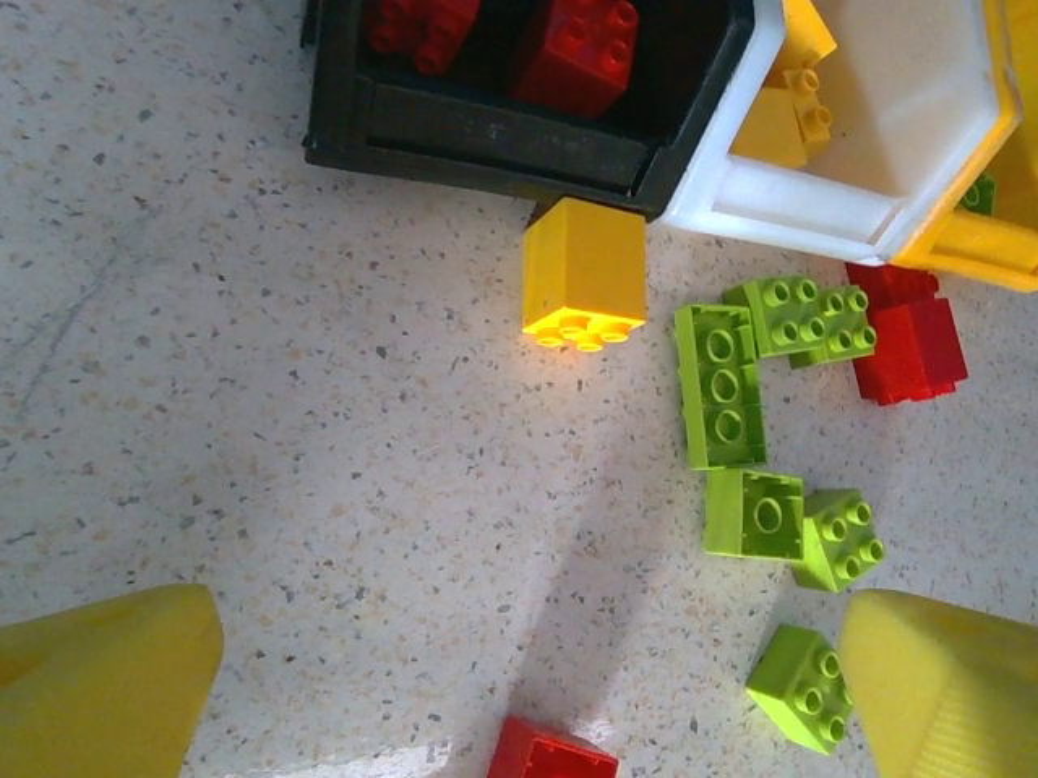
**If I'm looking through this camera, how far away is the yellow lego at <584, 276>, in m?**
Maybe 0.202 m.

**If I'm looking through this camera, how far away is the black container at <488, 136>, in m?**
Maybe 0.188 m.

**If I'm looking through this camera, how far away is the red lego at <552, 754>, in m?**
Maybe 0.190 m.

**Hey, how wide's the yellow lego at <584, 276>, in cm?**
Somewhere near 4.2 cm.

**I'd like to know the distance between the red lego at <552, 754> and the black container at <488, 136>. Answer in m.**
That's roughly 0.187 m.

